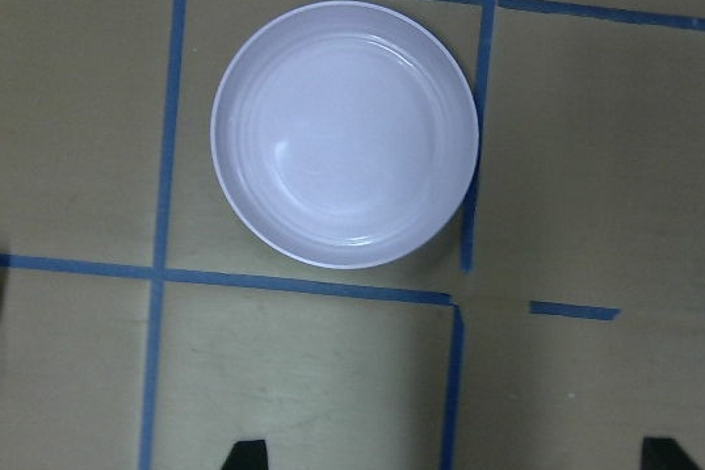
20 cm forward along the gripper axis — would that still leave it short of the plate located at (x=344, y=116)? Answer yes or no. Answer: Yes
how much to nudge the hand left or right for the plate
Use centimeters. Positive means right. Answer: -6.5
Seen from my wrist camera, is the plate above or below my line, and how far, in centimeters? Count down as positive. Answer: -11.0
